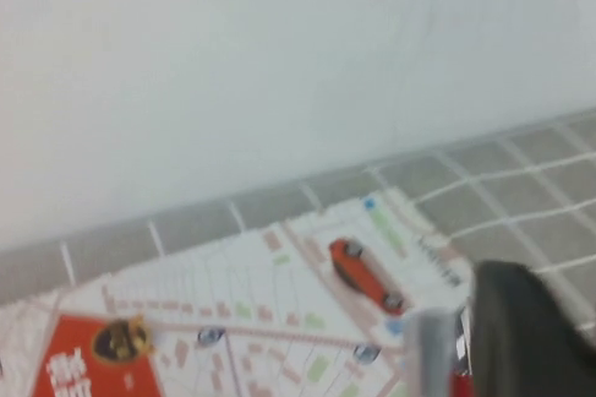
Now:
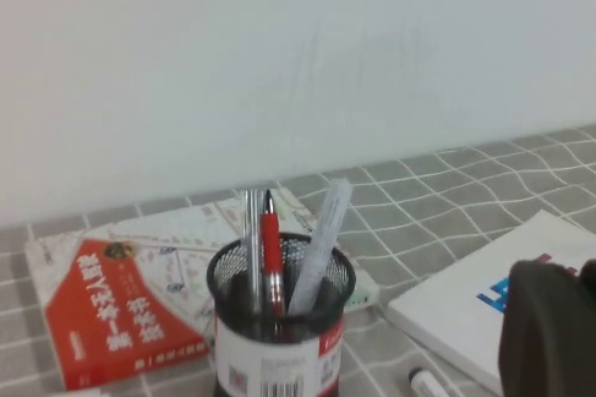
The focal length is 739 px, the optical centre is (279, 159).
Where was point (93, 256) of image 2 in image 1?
[77, 357]
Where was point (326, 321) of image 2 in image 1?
out of view
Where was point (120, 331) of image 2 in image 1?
out of view
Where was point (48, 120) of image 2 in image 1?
out of view
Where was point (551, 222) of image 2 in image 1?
out of view
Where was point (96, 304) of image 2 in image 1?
out of view
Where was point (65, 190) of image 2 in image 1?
[29, 210]
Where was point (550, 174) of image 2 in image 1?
out of view
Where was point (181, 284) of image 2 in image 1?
out of view
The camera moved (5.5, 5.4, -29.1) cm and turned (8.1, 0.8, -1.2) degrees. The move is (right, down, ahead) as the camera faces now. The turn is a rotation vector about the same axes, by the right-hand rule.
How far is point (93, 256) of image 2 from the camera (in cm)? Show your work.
Same point in image 1: (77, 357)
Lens distortion: small
Without the rotation = (77, 357) rotated by (-8.1, -0.8, 1.2) degrees = (50, 471)
Shift in y = 471 - 256 = 215 px
Pixels from centre = 471 - 159 = 312 px
Depth = (focal length × move down - pixels from centre × move ahead) / shift = (739 × 5.4 - 312 × (-29.1)) / 215 = (3990.6 - (-9079.2)) / 215 = 13069.8 / 215 = 60.8 cm
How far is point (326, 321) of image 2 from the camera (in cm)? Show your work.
Same point in image 1: out of view, so can't triangulate
Depth ≈ 43.5 cm
